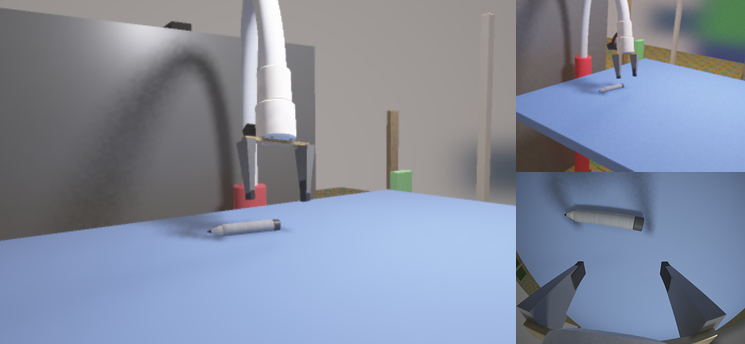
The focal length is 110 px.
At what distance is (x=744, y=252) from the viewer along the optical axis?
0.142 metres

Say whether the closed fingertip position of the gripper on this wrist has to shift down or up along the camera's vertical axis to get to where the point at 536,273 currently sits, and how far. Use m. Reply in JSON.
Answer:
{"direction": "down", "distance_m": 0.040}

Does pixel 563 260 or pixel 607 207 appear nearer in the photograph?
pixel 607 207

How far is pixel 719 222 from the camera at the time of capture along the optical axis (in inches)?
4.91

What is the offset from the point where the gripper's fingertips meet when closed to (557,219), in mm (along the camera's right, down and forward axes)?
(-117, -79, 29)

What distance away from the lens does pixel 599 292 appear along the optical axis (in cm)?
27.1

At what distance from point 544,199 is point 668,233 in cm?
21.6

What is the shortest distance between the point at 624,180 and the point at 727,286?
12.84 inches

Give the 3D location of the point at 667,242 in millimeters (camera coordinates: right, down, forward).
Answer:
(56, -24, 161)

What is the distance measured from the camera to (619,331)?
501mm

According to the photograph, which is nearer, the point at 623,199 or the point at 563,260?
the point at 623,199

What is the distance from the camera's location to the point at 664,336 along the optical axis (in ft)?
1.658

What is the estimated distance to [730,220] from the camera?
0.117m

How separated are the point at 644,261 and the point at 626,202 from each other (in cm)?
10.0

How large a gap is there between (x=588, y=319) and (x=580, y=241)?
0.430 metres

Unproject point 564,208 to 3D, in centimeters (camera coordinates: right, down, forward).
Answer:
(-10.5, -7.9, 14.4)

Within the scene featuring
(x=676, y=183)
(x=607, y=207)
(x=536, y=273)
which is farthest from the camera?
(x=536, y=273)

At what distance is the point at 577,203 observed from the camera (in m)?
0.138

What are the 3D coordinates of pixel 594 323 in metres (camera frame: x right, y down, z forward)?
(-0.184, 0.338, 0.479)

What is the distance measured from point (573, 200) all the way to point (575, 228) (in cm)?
4.8

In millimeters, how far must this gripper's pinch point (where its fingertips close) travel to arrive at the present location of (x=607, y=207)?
84

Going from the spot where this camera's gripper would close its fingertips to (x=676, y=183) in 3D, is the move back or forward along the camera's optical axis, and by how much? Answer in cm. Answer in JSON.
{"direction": "back", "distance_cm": 1.9}

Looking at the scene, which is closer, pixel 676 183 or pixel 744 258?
pixel 676 183

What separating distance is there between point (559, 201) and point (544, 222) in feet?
0.197

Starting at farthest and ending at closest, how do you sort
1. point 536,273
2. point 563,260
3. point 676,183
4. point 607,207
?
1. point 536,273
2. point 563,260
3. point 607,207
4. point 676,183

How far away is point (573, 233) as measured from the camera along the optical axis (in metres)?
0.171

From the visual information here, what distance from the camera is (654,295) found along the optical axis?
0.809 feet
